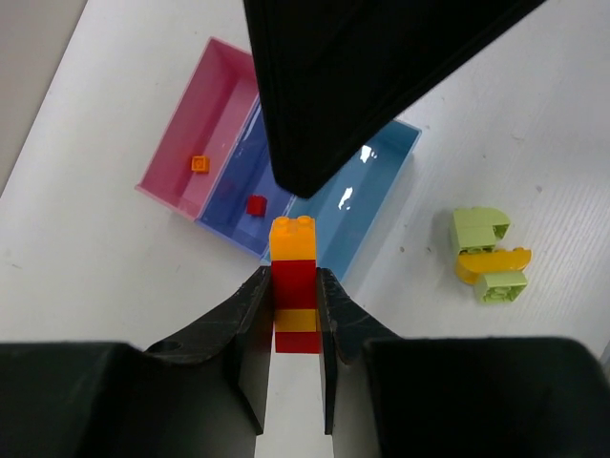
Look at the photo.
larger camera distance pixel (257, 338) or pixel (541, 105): pixel (541, 105)
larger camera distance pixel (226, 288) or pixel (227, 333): pixel (226, 288)
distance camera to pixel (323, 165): 99 mm
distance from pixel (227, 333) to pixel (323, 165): 49 mm
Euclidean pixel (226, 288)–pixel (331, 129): 354 mm
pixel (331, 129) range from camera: 93 mm
